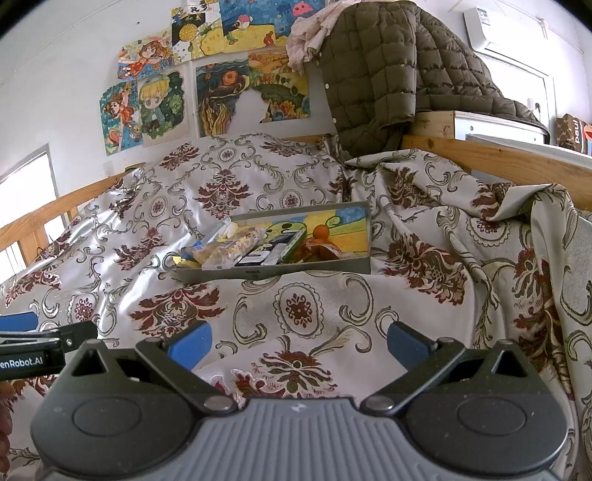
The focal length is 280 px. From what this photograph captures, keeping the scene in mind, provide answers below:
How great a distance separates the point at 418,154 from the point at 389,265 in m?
0.34

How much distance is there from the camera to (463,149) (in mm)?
460

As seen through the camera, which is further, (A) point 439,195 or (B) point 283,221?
(B) point 283,221

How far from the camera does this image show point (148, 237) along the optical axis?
0.67 meters

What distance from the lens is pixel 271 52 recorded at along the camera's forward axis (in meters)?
1.02

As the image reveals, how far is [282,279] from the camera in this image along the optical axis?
1.256ft

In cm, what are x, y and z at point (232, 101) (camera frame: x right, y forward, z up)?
(-31.5, 111.5, 72.8)

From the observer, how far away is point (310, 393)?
235 millimetres

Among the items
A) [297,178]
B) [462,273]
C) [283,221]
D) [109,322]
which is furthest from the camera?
[297,178]

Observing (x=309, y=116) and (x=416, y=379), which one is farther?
(x=309, y=116)

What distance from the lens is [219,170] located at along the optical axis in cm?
81.8

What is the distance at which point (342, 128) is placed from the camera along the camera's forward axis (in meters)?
0.93

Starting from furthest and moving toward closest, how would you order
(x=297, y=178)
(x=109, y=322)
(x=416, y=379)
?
(x=297, y=178) > (x=109, y=322) > (x=416, y=379)

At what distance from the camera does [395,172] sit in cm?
59.6

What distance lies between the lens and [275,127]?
1.19 metres

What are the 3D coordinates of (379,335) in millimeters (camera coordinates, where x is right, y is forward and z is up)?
(91, 294, -88)

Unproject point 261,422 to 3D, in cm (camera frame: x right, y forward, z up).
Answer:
(-0.8, 4.9, -3.4)

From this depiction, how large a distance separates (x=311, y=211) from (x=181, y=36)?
1.18 m

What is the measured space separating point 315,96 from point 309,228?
87.1 cm

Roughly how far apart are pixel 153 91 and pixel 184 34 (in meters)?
0.34

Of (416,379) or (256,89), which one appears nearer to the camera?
(416,379)

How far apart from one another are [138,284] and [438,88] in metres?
0.94

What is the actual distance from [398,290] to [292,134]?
3.581 feet
